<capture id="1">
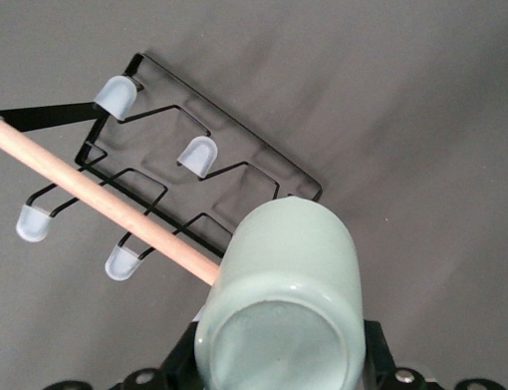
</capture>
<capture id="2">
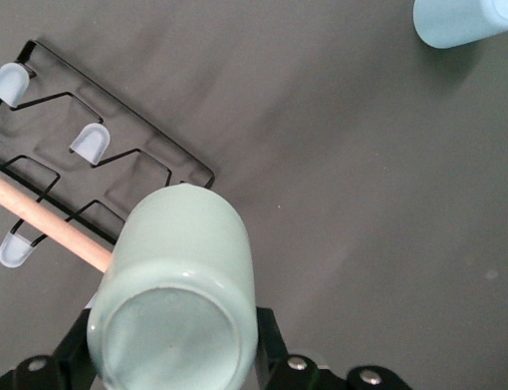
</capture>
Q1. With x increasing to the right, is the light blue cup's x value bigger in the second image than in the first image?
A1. No

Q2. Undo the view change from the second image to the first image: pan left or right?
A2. Right

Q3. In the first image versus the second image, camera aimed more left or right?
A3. Left

